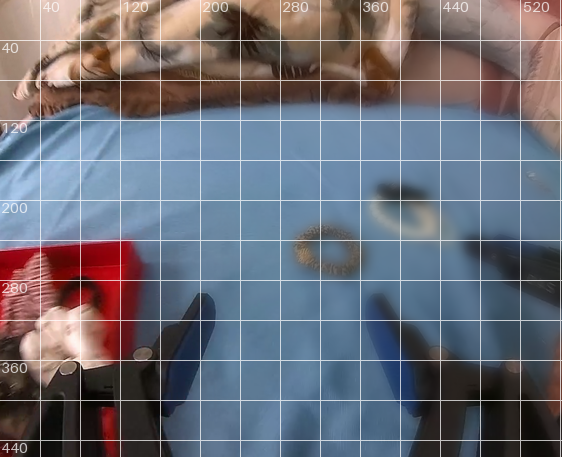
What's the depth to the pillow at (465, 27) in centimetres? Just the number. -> 34.7
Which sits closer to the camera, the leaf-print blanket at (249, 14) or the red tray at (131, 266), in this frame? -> red tray
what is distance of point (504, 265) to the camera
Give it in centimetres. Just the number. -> 14.7
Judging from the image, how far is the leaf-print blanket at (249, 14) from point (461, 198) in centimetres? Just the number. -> 40.4
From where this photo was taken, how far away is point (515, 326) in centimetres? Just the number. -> 18.2
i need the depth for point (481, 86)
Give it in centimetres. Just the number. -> 46.1
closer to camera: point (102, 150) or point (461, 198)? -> point (461, 198)
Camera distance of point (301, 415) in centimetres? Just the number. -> 15.5
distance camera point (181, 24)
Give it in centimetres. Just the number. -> 33.3
